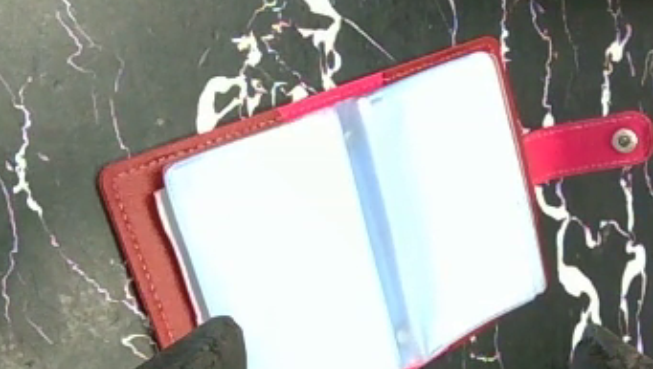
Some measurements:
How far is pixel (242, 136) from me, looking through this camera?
9.7 inches
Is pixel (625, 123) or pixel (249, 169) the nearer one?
pixel (249, 169)
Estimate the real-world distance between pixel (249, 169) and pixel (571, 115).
6.3 inches
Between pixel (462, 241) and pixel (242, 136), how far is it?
3.6 inches
